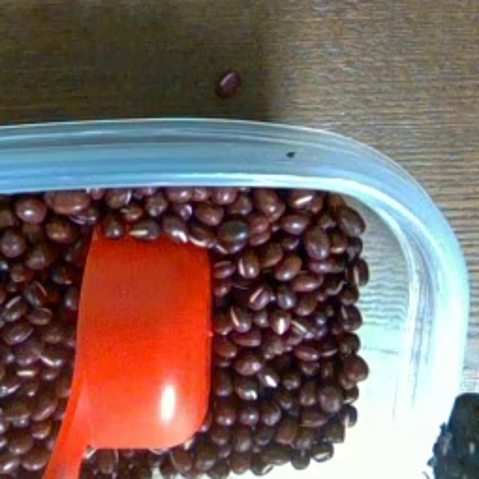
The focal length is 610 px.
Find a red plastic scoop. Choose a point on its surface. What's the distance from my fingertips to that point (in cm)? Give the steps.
Where the fingertips would meet: pixel (154, 419), depth ≈ 9.5 cm
Red plastic scoop: pixel (143, 355), depth ≈ 13.7 cm
Ahead = object depth - fingertip depth = 13.7 - 9.5 = 4.2 cm
Right of the fingertips ≈ -0.3 cm
Down from the fingertips ≈ 0.1 cm
Distance = sqrt(ahead^2 + right^2 + down^2) = sqrt(4.2^2 + (-0.3)^2 + 0.1^2) = 4.2 cm
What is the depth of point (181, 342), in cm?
13.9
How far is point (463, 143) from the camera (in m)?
0.20
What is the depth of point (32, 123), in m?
0.19
